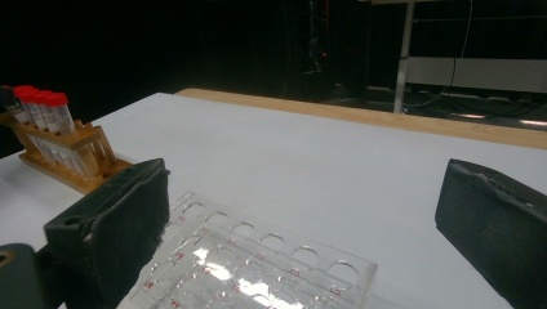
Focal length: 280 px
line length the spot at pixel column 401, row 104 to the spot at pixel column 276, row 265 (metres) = 1.73
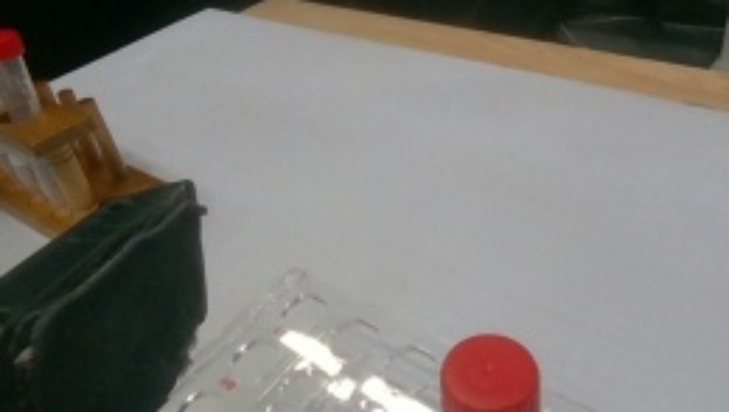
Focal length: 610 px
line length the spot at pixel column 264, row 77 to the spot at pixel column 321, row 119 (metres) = 0.11
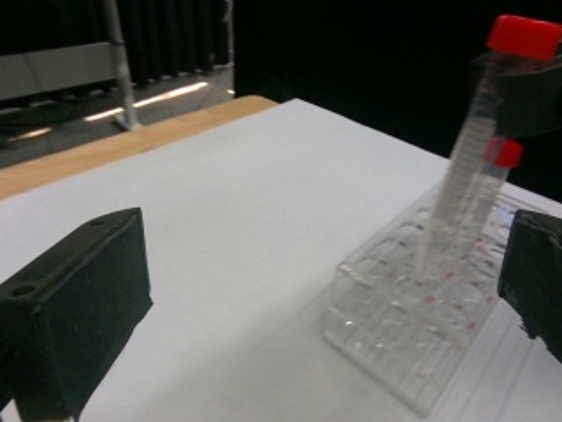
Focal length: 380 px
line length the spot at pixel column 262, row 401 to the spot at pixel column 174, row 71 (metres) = 2.41
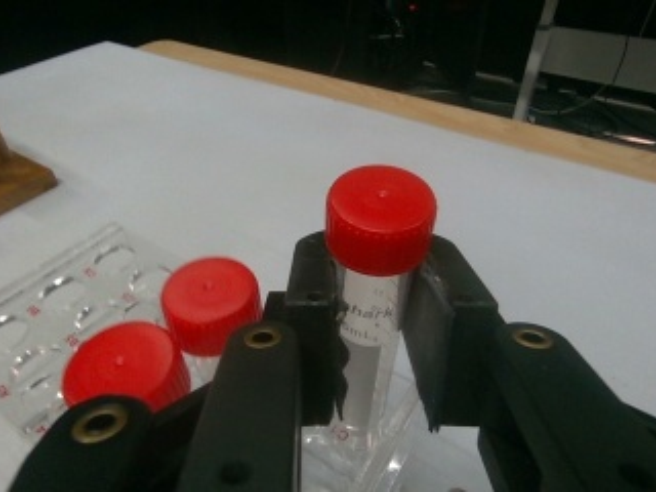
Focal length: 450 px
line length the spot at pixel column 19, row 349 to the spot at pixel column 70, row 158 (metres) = 0.29
